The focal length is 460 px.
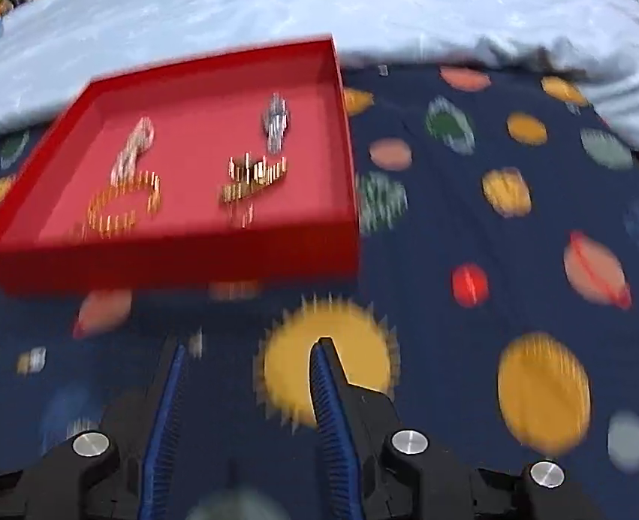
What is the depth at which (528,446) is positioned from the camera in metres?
0.182

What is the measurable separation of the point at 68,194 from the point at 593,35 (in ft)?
1.803

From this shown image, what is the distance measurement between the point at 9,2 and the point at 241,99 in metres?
0.868

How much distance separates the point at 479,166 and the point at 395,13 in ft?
0.791

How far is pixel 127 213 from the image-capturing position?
1.037 ft

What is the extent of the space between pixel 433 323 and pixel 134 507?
188mm

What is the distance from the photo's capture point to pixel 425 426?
19.6 cm

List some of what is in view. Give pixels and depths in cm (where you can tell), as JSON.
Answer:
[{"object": "gold bangle", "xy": [125, 205]}, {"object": "silver watch", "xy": [275, 119], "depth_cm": 35.9}, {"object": "gold clip", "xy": [253, 175], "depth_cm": 30.8}, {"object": "red tray", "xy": [170, 254], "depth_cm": 23.6}]

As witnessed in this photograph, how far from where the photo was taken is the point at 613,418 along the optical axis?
182 mm

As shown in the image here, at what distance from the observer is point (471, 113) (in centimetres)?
35.8

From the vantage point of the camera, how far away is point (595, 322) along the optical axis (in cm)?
21.9

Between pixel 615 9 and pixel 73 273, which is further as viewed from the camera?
pixel 615 9

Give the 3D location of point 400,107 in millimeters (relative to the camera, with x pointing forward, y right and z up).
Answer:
(369, 70, 125)

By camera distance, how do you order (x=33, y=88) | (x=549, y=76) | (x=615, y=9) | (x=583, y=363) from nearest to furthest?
(x=583, y=363), (x=549, y=76), (x=33, y=88), (x=615, y=9)

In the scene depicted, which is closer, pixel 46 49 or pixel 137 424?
pixel 137 424

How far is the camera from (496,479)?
79 millimetres

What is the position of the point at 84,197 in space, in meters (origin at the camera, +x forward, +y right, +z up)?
(0.336, -0.187, 0.050)

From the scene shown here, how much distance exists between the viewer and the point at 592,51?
0.390 metres
